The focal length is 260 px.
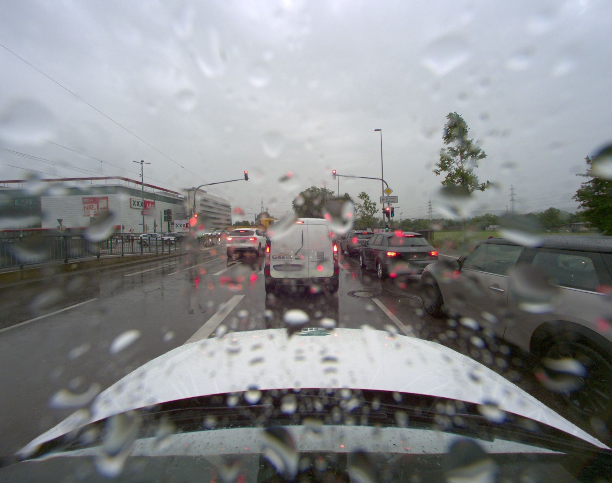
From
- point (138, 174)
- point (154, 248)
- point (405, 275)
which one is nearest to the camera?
point (405, 275)

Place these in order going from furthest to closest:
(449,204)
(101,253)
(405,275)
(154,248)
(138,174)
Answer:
1. (138,174)
2. (449,204)
3. (154,248)
4. (101,253)
5. (405,275)

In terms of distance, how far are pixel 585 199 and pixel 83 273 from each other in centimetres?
4548

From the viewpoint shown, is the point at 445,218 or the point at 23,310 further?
the point at 445,218

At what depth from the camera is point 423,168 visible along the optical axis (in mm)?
21565

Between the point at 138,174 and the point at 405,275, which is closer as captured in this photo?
the point at 405,275

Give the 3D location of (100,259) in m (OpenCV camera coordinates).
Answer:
(-8.32, 0.73, 10.71)

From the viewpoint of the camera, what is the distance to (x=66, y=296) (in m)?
9.18

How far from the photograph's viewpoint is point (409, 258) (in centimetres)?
733

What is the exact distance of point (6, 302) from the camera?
7.30 metres

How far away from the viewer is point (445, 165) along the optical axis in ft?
53.7

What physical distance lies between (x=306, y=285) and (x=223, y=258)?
9553mm

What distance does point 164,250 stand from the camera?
15808 millimetres

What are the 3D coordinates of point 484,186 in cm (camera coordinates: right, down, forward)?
(1035, -314, 1513)

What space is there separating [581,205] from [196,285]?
43.0 m

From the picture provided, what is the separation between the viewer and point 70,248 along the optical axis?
31.1ft

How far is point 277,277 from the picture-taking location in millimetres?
5900

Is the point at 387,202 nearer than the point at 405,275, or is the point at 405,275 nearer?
the point at 405,275

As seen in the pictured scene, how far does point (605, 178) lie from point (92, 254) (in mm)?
47201

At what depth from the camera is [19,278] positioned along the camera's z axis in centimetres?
766

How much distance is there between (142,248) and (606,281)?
15.9 meters

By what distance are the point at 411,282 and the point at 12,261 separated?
11308mm

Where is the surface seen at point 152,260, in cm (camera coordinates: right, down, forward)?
(-783, 96, 1351)
